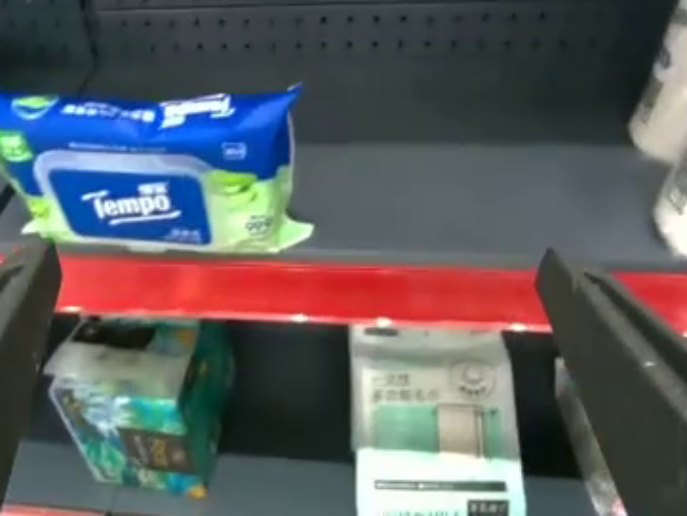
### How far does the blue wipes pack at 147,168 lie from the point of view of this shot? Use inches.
Roughly 13.2 inches

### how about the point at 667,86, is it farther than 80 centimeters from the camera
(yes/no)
No

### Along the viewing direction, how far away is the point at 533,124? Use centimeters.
Roughly 52.1 centimeters

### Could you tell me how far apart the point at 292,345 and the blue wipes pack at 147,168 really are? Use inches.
Roughly 19.0 inches

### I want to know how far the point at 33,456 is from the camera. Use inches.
Roughly 26.4 inches

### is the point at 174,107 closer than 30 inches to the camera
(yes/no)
Yes

